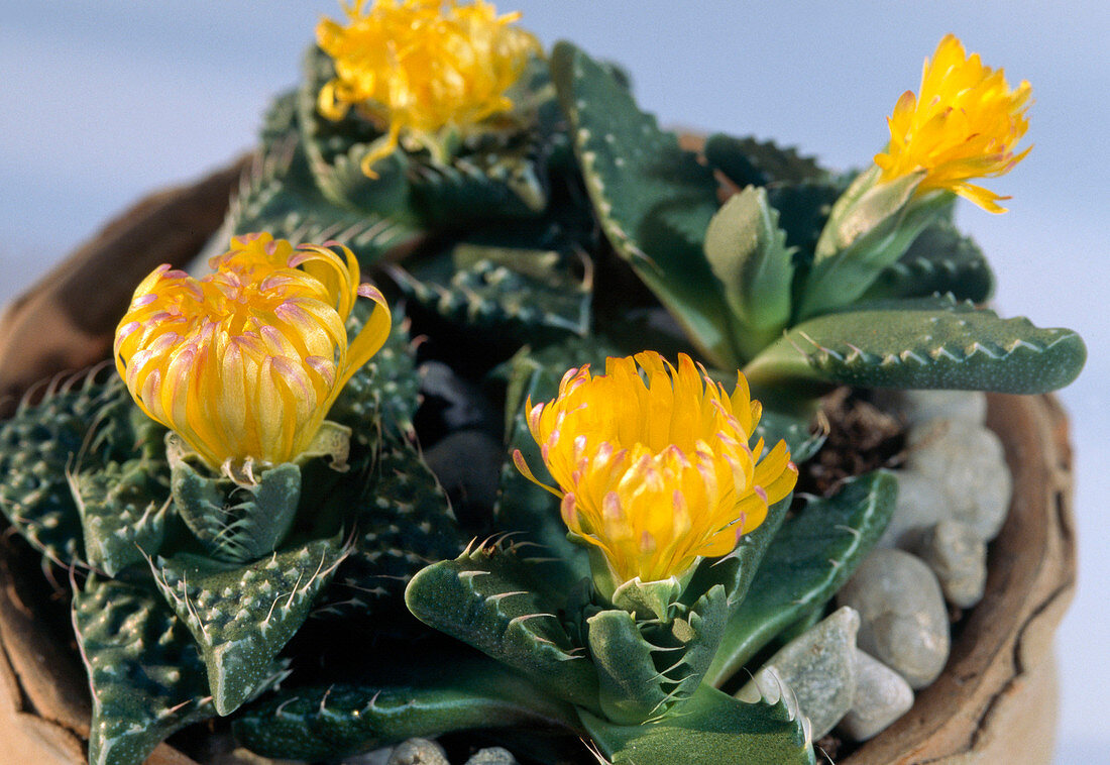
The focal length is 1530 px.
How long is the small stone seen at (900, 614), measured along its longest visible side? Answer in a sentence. The real-world length of the small stone seen at (900, 614) comes to approximately 2.3 cm.
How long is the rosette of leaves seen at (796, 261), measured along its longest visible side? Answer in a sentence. The real-world length of the rosette of leaves seen at (796, 261) comes to approximately 8.5 cm.
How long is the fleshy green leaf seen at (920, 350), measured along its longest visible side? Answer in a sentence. The real-world length of the fleshy green leaf seen at (920, 350) comes to approximately 4.8 cm.
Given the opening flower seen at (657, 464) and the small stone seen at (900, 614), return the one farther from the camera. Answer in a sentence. Given the opening flower seen at (657, 464) and the small stone seen at (900, 614), the farther one from the lens is the small stone.
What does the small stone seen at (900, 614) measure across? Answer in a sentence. To fit around the small stone seen at (900, 614), the fingers should spread 1.5 cm.
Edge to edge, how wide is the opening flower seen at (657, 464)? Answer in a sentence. A gripper closing on the opening flower seen at (657, 464) needs an opening of about 3.2 cm.
